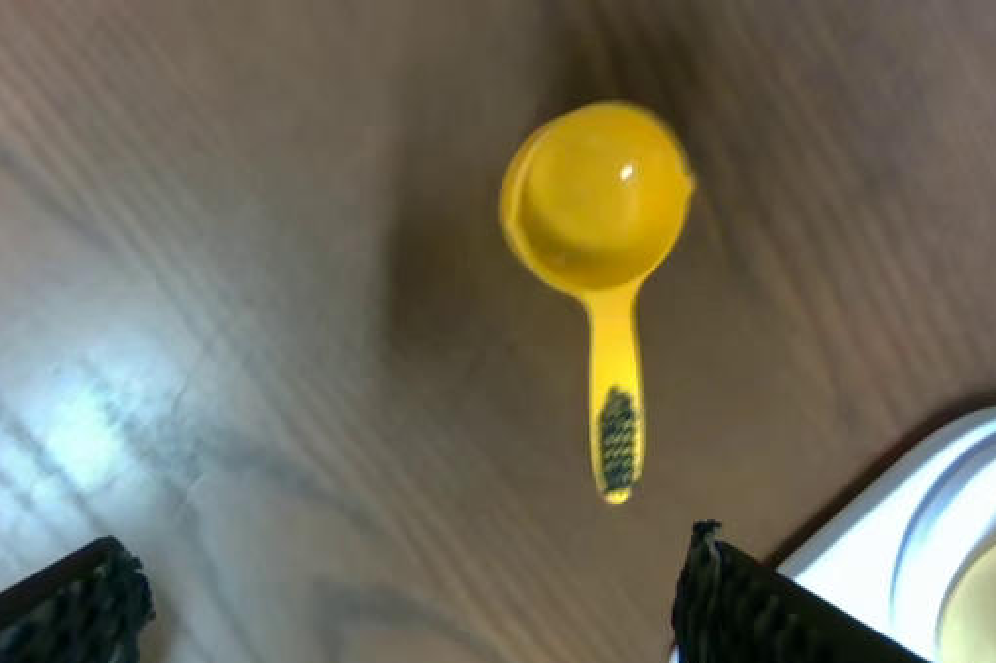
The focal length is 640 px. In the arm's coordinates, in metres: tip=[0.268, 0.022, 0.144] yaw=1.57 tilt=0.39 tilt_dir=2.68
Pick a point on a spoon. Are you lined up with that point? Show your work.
Spoon: pixel (597, 180)
Where the gripper would land: (338, 398)
Offset right in the image ~ 0.095 m
Offset up in the image ~ 0.083 m
Image right, in the arm's axes = (cos(yaw), sin(yaw)) = (cos(1.57), sin(1.57)) = (0.001, 1.000)
Image up, in the arm's axes = (-sin(yaw), cos(yaw)) = (-1.000, 0.001)
Move = offset right * image right + offset up * image up = 0.095 * (0.001, 1.000) + 0.083 * (-1.000, 0.001) = (-0.083, 0.095) m
Target = tip + move = (0.268, 0.022) + (-0.083, 0.095) = (0.185, 0.117) m
Distance to move = sqrt((-0.083)**2 + 0.095**2) = 0.126 m
Lined up (within 0.02 m)? 0.126 >= 0.02, so no
